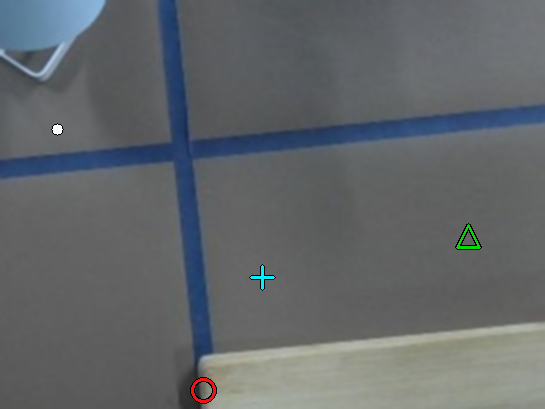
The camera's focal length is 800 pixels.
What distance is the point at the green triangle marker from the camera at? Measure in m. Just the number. 0.428
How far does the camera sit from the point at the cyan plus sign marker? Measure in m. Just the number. 0.410
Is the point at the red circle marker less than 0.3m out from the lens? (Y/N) N
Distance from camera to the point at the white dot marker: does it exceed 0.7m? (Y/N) N
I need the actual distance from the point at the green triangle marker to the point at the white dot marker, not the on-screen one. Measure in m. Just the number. 0.218
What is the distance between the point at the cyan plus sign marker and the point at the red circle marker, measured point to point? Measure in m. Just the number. 0.064
